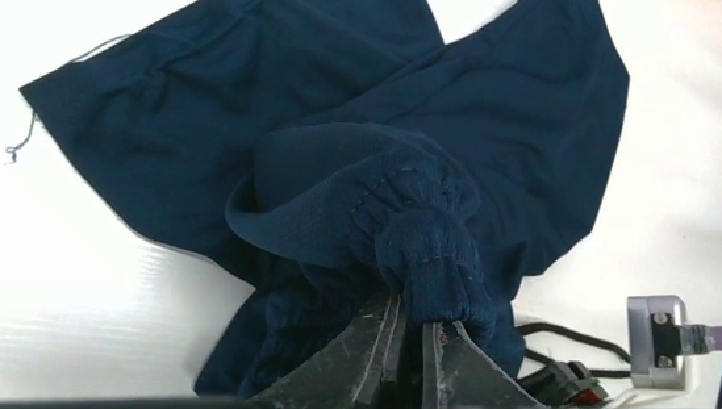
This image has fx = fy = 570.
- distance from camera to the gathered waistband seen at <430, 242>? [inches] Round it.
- 5 in
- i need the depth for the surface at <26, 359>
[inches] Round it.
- 11 in
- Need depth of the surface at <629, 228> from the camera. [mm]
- 456 mm
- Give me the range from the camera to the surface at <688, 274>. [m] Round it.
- 0.49 m
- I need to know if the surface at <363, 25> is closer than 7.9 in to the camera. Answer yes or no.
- no
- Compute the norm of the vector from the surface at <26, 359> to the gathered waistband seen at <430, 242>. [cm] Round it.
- 23 cm
